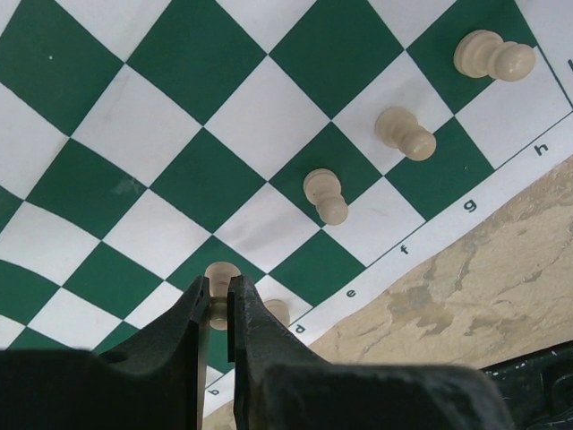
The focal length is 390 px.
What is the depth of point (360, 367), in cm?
3.4
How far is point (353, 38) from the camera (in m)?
0.140
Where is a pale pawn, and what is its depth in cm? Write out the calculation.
Location: (498, 58)
Edges: (456, 51), (535, 59)
Size in pixels = √((535 - 456)² + (59 - 51)²) = 79 px
Real size ≈ 2.7 cm
Distance = focal length · real size / size in pixels = 390 · 2.7 / 79 = 13.3 cm
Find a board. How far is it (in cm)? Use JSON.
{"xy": [99, 134], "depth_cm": 15.3}
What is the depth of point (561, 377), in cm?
24.5
